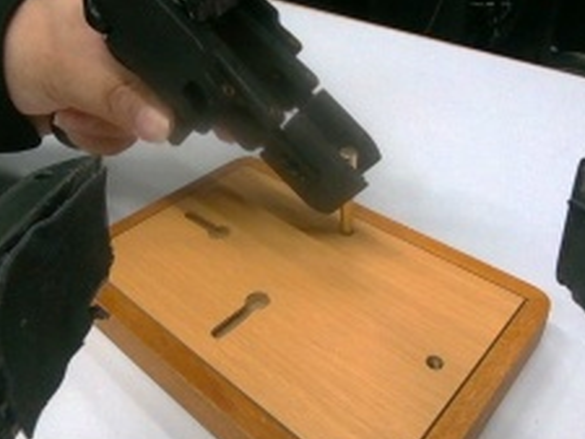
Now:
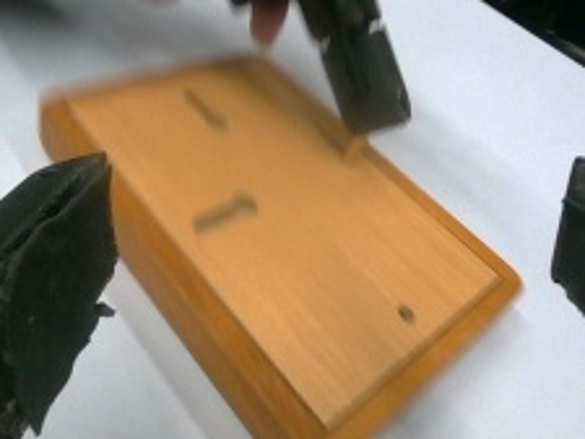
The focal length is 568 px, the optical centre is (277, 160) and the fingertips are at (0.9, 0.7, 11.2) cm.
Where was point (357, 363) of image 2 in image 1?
[394, 425]
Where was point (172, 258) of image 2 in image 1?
[198, 371]
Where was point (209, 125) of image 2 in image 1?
[211, 234]
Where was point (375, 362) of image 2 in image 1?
[413, 419]
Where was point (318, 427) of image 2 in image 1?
out of view
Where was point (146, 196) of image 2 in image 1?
[164, 318]
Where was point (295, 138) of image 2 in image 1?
[292, 224]
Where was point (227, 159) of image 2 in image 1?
[232, 261]
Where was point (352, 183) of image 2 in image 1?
[355, 249]
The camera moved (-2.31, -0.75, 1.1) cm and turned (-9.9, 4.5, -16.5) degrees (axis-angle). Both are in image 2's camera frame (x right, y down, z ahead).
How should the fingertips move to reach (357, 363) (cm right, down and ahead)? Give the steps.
In image 1: (394, 425)
Lens distortion: small
With the camera's turn undone = (394, 425) rotated by (9.9, -4.5, 16.5) degrees = (282, 327)
Parallax in x = 282 − 357 = -75 px
Pixels from centre = 282 − 277 = 5 px
Depth = (focal length × move right − pixels from centre × move ahead) ÷ parallax = (568 × (-2.31) − 5 × 1.1) ÷ (-75) = (-1312.08 − 5.5) ÷ (-75) = -1317.58 ÷ (-75) = 17.6 cm
Right of the camera = (x − centre x) × depth ÷ focal length = (357 − 277) × 17.6 ÷ 568 = 2.5 cm
Down from the camera = (y − centre y) × depth ÷ focal length = (363 − 160) × 17.6 ÷ 568 = 6.3 cm
From the fingertips = (right, down, depth) − fingertips = (2.5, 6.3, 17.6) − (0.9, 0.7, 11.2) = (1.6, 5.6, 6.4) cm
Between the fingers? no
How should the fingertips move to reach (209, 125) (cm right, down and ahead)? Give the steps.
In image 1: (211, 234)
Lens distortion: small
With the camera's turn undone = (211, 234) rotated by (9.9, -4.5, 16.5) degrees = (162, 109)
Parallax in x = 162 − 209 = -47 px
Pixels from centre = 162 − 277 = -115 px
Depth = (focal length × move right − pixels from centre × move ahead) ÷ parallax = (568 × (-2.31) − (-115) × 1.1) ÷ (-47) = (-1312.08 − (-126.5)) ÷ (-47) = -1185.58 ÷ (-47) = 25.2 cm
Right of the camera = (x − centre x) × depth ÷ focal length = (209 − 277) × 25.2 ÷ 568 = -3.0 cm
Down from the camera = (y − centre y) × depth ÷ focal length = (125 − 160) × 25.2 ÷ 568 = -1.6 cm
From the fingertips = (right, down, depth) − fingertips = (-3.0, -1.6, 25.2) − (0.9, 0.7, 11.2) = (-3.9, -2.3, 14.0) cm
Between the fingers? no
